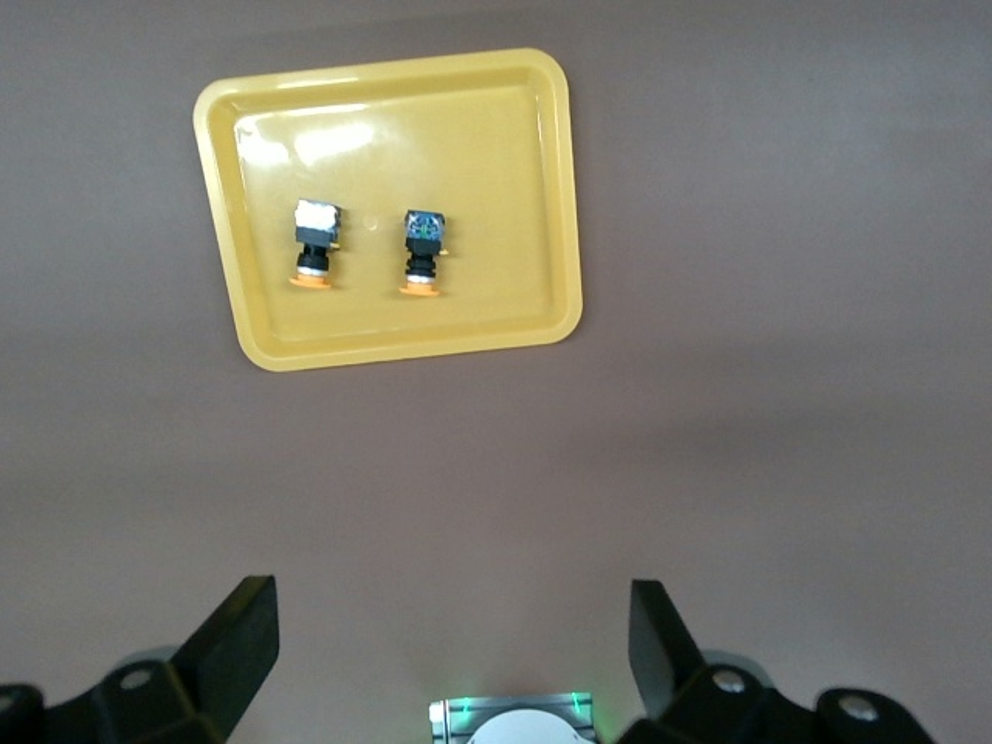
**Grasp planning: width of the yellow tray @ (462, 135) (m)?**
That'd be about 0.335 m.

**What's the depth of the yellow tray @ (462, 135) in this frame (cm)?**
I'd say 56.6 cm.

